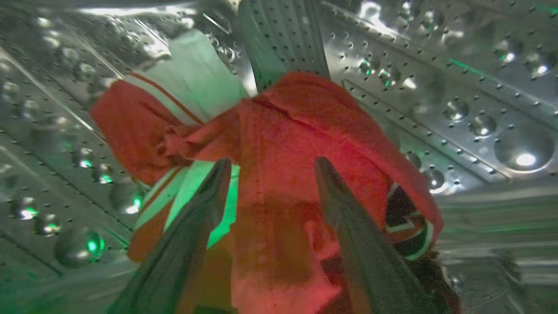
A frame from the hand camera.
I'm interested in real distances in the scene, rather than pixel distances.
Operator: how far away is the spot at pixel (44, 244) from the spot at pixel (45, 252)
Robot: About 0.9 centimetres apart.
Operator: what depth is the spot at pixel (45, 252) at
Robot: It's roughly 21.3 centimetres from the lens.
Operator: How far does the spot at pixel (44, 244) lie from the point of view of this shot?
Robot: Close to 21.1 centimetres.
